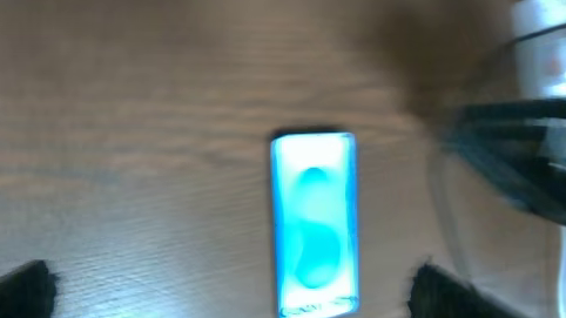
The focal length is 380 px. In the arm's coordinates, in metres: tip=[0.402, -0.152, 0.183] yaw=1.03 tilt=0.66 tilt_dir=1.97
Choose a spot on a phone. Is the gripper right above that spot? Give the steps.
Phone: at (315, 154)
Spot straight below the gripper: (122, 211)
Error right in the picture ≈ 0.153 m
Error up in the picture ≈ 0.043 m
Picture right, in the arm's axes = (cos(yaw), sin(yaw)) = (cos(1.03), sin(1.03)) = (0.515, 0.857)
Picture up, in the arm's axes = (-sin(yaw), cos(yaw)) = (-0.857, 0.515)
Move = error right · picture right + error up · picture up = 0.153 · (0.515, 0.857) + 0.043 · (-0.857, 0.515) = (0.042, 0.153) m
New position = tip + move = (0.402, -0.152) + (0.042, 0.153) = (0.444, 0.001) m
Length of the move = √(0.042² + 0.153²) = 0.159 m
Lined up (within 0.02 m)? 0.159 ≥ 0.02, so no
